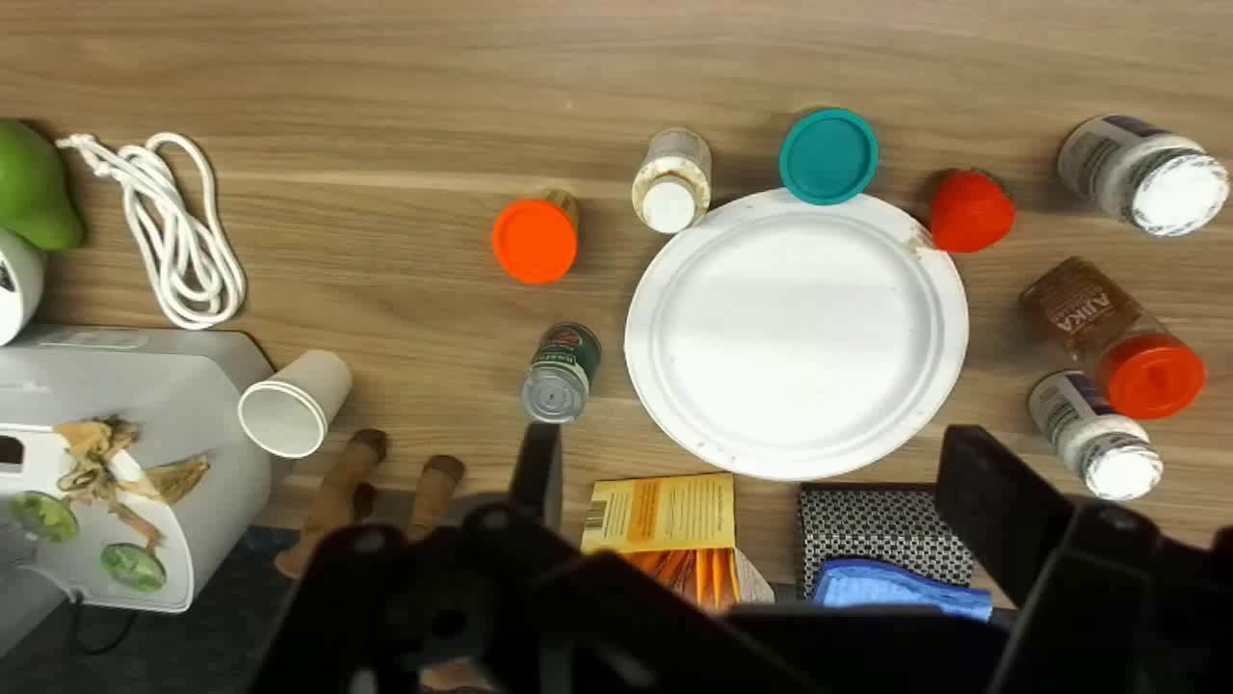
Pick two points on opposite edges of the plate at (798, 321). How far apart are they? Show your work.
Actual size ≈ 21.7 cm
Edges: (627, 323), (965, 347)
Size in pixels = √((965 - 627)² + (347 - 323)²) = 339 px
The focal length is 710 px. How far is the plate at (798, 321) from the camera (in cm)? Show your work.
Depth = focal length · actual size / size in pixels = 710 · 21.7 / 339 = 45.4 cm
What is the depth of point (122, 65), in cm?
45.9
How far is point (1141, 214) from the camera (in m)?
0.340
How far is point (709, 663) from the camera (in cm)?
7.6
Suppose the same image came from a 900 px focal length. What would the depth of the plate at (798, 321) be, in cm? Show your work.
Depth = focal length · actual size / size in pixels = 900 · 21.7 / 339 = 57.6 cm
